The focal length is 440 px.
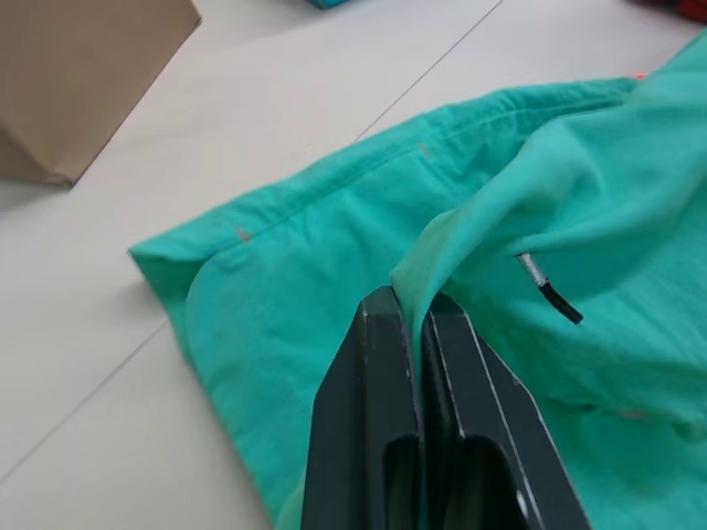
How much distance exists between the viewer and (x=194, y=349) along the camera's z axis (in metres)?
0.18

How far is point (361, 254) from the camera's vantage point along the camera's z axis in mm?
197

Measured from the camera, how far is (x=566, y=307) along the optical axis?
9.5 centimetres

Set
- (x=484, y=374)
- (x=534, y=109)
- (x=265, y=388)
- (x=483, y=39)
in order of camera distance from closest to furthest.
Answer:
(x=484, y=374) < (x=265, y=388) < (x=534, y=109) < (x=483, y=39)

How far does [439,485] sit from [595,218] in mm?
71

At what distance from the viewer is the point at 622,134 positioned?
0.11 meters

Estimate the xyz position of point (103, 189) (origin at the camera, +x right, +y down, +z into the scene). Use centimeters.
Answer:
(-16.1, -4.9, 28.0)

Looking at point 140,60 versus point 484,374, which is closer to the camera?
point 484,374

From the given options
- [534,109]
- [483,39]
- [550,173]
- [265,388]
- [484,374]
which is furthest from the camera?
[483,39]

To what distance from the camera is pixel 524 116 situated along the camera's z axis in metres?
0.23

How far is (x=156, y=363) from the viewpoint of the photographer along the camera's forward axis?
20.1cm

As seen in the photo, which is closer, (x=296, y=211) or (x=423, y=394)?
(x=423, y=394)

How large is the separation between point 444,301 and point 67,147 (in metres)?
0.28

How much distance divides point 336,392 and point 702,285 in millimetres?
91

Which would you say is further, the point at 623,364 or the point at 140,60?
the point at 140,60

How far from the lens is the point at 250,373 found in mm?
169

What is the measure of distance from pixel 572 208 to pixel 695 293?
3.4 cm

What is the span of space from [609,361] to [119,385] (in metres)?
0.19

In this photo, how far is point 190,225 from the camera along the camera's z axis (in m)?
0.21

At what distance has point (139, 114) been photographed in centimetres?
32.8

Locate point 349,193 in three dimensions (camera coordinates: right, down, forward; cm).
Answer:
(-0.1, -3.4, 21.0)

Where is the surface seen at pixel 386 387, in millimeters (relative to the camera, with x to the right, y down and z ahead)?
(5, 17, 61)

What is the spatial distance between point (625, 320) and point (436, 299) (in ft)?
0.17
